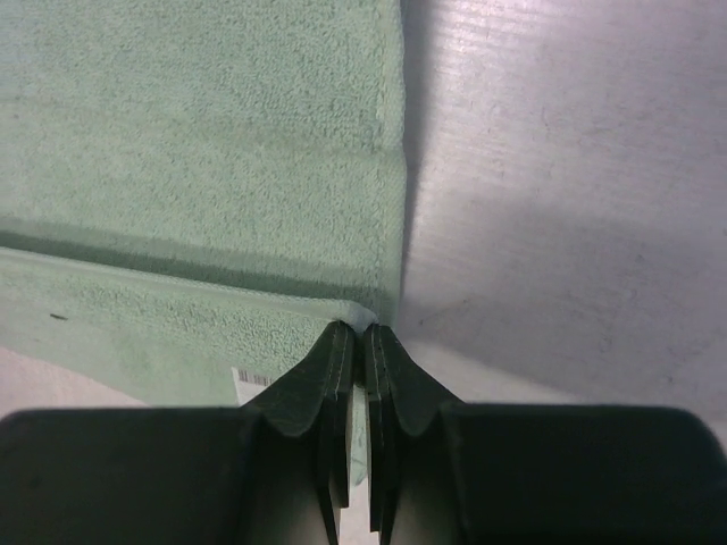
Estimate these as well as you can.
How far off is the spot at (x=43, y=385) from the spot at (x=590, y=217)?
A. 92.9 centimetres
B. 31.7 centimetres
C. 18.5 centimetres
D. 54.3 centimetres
B
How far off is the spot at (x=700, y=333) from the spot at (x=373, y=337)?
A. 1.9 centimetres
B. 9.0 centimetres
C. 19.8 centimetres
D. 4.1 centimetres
B
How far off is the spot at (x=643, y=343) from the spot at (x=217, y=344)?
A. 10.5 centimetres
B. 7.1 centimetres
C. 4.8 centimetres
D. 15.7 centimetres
D
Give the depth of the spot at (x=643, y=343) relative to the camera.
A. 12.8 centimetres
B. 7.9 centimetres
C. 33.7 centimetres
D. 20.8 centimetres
A
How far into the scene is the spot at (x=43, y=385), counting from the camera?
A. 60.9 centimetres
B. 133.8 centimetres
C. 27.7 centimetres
C
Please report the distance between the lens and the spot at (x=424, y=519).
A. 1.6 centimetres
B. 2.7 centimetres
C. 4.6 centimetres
C
